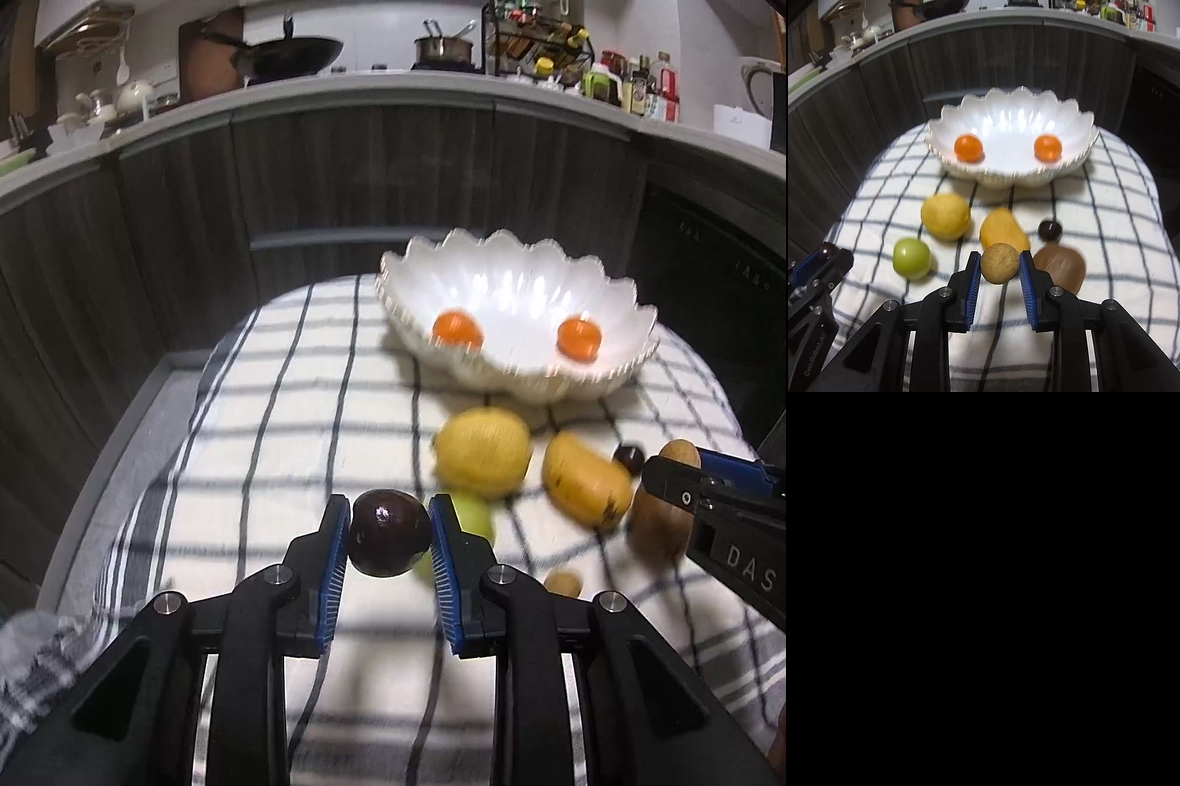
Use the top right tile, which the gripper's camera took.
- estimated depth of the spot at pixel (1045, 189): 26.1 centimeters
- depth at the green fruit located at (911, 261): 17.2 centimeters
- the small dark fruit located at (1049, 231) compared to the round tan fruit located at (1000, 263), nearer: The round tan fruit
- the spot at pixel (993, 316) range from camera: 15.9 centimeters
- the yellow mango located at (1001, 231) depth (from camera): 18.9 centimeters
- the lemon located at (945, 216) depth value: 19.6 centimeters
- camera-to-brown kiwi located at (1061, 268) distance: 13.9 centimeters
